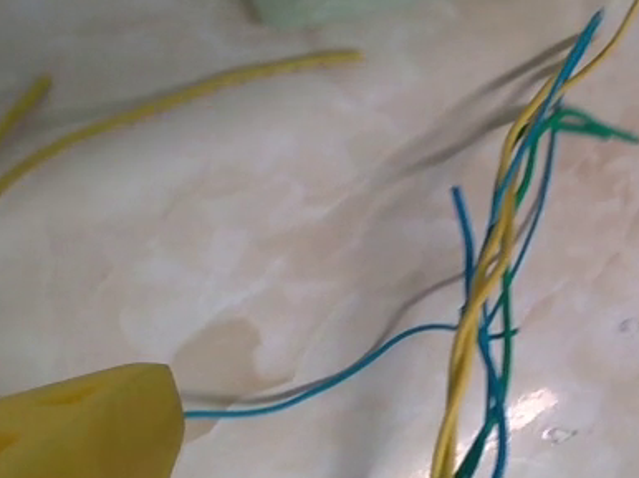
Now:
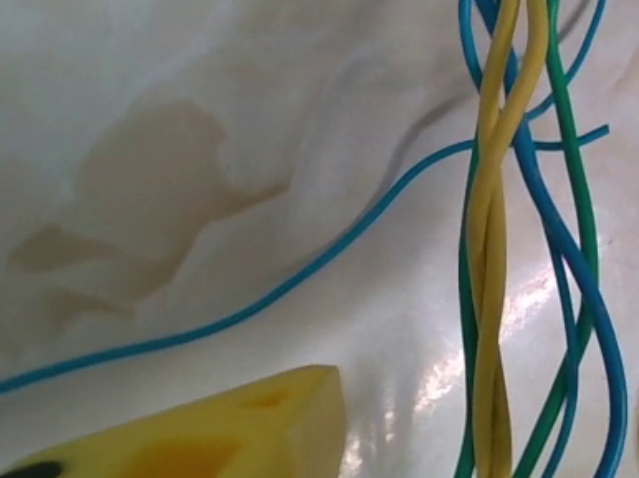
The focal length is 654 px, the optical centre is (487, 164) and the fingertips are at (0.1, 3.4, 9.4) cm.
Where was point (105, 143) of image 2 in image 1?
[189, 342]
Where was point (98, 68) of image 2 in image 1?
[197, 296]
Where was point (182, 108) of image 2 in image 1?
[239, 323]
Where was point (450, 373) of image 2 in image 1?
out of view
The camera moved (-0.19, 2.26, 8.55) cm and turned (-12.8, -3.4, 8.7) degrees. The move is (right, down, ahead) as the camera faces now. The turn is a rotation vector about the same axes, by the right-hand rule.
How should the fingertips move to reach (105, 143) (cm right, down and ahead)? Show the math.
Match in image 1: (189, 342)
Lens distortion: small
Corrected for the turn = (189, 342) rotated by (12.8, 3.4, -8.7) degrees = (263, 227)
Disparity in x = 263 - 105 = 158 px
Pixels from centre = 263 - 487 = -224 px
Depth = (focal length * move right - pixels from centre * move ahead) / disparity = (654 * (-0.19) - (-224) * 8.55) / 158 = (-124.26 - (-1915.2)) / 158 = 1790.94 / 158 = 11.3 cm
Right of the camera = (x - centre x) * depth / focal length = (105 - 487) * 11.3 / 654 = -6.6 cm
Down from the camera = (y - centre y) * depth / focal length = (143 - 164) * 11.3 / 654 = -0.4 cm
Offset = (right, down, depth) - fingertips = (-6.6, -0.4, 11.3) - (0.1, 3.4, 9.4) = (-6.7, -3.8, 1.9) cm
If I closed now, would that point be between the fingertips? no
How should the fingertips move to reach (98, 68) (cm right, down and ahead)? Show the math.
Match in image 1: (197, 296)
Lens distortion: small
Corrected for the turn = (197, 296) rotated by (12.8, 3.4, -8.7) degrees = (260, 185)
Disparity in x = 260 - 98 = 162 px
Pixels from centre = 260 - 487 = -227 px
Depth = (focal length * move right - pixels from centre * move ahead) / disparity = (654 * (-0.19) - (-227) * 8.55) / 162 = (-124.26 - (-1940.85)) / 162 = 1816.59 / 162 = 11.2 cm
Right of the camera = (x - centre x) * depth / focal length = (98 - 487) * 11.2 / 654 = -6.7 cm
Down from the camera = (y - centre y) * depth / focal length = (68 - 164) * 11.2 / 654 = -1.6 cm
Offset = (right, down, depth) - fingertips = (-6.7, -1.6, 11.2) - (0.1, 3.4, 9.4) = (-6.8, -5.0, 1.8) cm
If I closed now, would that point be between the fingertips? no
